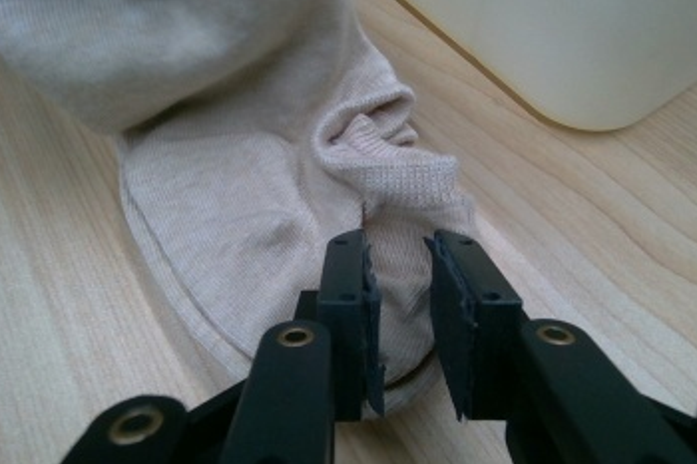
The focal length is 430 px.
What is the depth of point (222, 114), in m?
0.12
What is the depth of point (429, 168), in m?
0.09
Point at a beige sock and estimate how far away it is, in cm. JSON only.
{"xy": [249, 100], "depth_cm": 12.0}
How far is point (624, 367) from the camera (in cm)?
10.9
